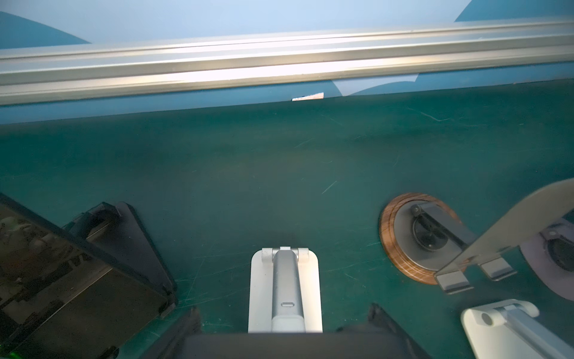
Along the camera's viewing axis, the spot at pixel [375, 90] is 29.3 centimeters out.
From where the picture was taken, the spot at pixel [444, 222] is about 18.7 centimeters away.
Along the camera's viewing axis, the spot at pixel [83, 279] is 11.6 centimeters out.
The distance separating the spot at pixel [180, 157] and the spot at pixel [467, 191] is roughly 35.3 centimeters.
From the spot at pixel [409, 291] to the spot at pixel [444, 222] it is 7.0 centimeters.
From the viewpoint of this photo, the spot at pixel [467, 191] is 24.1 centimeters away.
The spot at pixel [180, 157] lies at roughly 25.2 centimeters from the camera.
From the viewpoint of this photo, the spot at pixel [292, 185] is 24.0 centimeters away.
